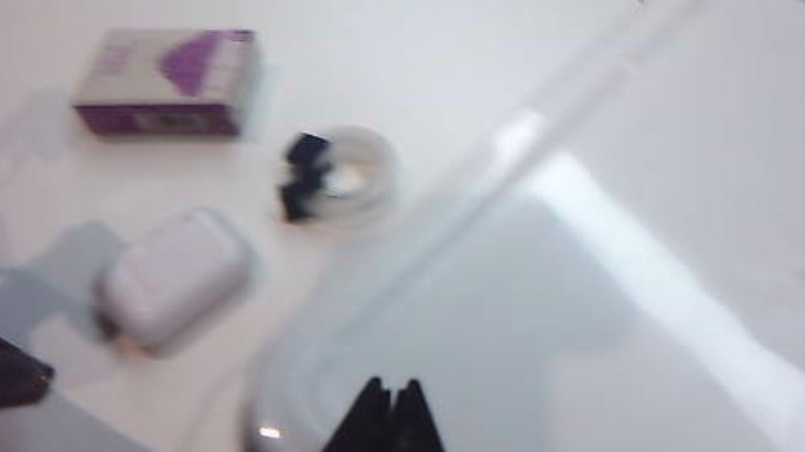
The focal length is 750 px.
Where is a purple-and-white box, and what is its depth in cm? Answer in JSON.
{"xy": [155, 82], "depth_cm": 36.4}
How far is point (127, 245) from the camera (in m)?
0.335
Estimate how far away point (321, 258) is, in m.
0.326
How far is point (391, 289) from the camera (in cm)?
29.6
